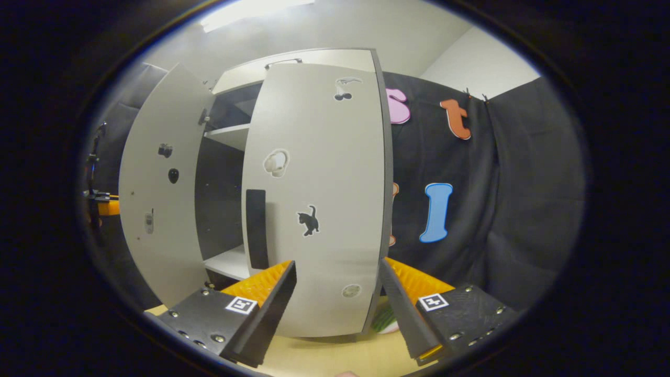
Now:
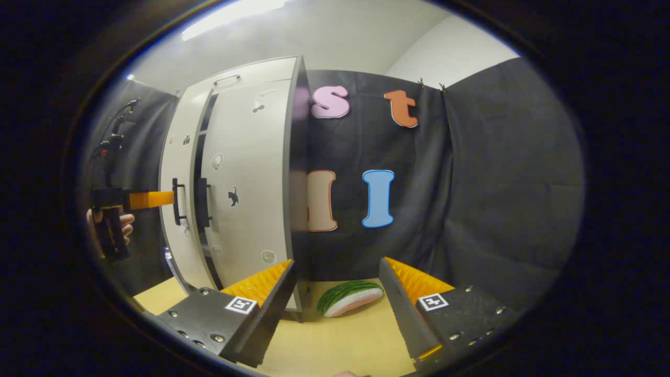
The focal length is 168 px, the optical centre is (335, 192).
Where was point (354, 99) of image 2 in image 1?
[413, 105]
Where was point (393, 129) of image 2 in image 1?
[450, 140]
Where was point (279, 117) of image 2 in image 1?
[371, 111]
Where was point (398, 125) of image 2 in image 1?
[455, 137]
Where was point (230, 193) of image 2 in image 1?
[303, 216]
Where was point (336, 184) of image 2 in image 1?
[398, 197]
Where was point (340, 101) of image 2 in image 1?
[400, 106]
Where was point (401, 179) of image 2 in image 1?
[457, 193]
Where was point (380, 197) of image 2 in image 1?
[438, 211]
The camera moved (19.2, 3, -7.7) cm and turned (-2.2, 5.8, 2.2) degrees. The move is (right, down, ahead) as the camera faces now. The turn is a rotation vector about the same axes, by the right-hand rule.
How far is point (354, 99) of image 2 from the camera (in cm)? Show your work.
In image 1: (413, 105)
Lens distortion: too large to triangulate
Depth by eye ≈ 74.0 cm
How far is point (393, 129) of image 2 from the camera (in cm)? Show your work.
In image 1: (450, 140)
Lens distortion: too large to triangulate
Depth by eye ≈ 76.5 cm
